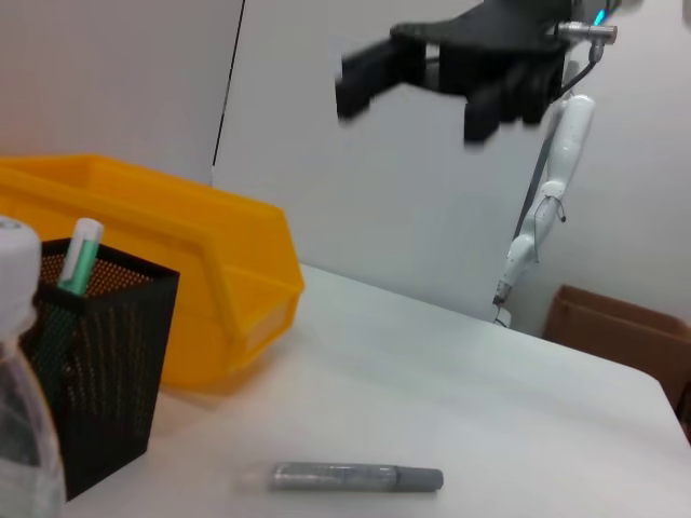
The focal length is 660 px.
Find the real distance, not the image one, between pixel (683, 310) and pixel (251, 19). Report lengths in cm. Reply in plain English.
Going straight from pixel (683, 310) to pixel (251, 19) covers 244 cm.

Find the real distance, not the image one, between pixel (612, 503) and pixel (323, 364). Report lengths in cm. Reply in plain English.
Going straight from pixel (612, 503) to pixel (323, 364) covers 24 cm.

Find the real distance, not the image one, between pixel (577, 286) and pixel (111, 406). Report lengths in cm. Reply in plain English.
Going straight from pixel (577, 286) to pixel (111, 406) covers 267 cm.

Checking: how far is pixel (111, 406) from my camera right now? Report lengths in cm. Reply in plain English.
Pixel (111, 406) appears at a camera distance of 33 cm.

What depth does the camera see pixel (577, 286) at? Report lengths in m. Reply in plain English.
Pixel (577, 286) appears at a camera distance of 2.76 m.

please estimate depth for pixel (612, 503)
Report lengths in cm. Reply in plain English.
From the lens, pixel (612, 503) is about 45 cm away.

